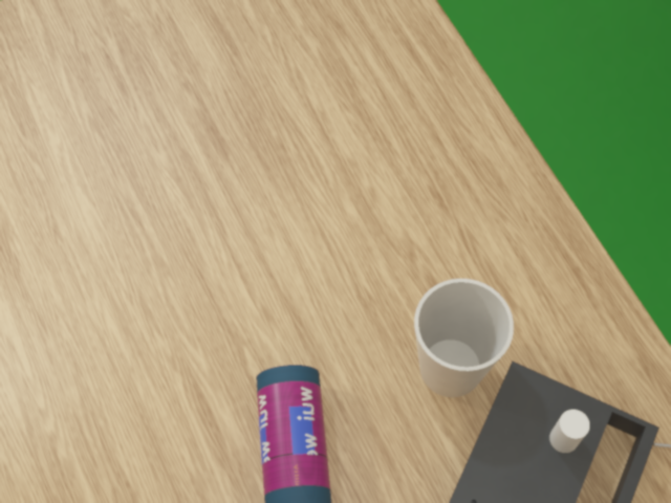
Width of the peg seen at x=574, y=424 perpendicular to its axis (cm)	2.4 centimeters
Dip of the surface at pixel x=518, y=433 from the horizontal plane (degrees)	0 deg
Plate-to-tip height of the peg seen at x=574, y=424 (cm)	4.4 centimeters
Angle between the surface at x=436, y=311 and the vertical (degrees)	7 deg
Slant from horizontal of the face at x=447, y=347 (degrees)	0 deg
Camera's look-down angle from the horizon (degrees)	64 deg
